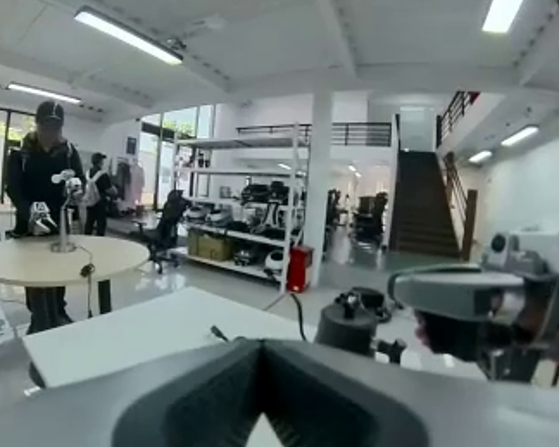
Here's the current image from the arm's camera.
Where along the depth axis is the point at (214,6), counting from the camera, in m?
approximately 1.900m

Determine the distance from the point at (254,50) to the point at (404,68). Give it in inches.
approximately 72.2in

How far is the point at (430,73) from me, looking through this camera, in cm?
approximately 261.9cm

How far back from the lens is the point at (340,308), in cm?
approximately 48.4cm

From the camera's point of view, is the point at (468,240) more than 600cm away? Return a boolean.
false

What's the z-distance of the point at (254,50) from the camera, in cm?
approximately 274.0cm

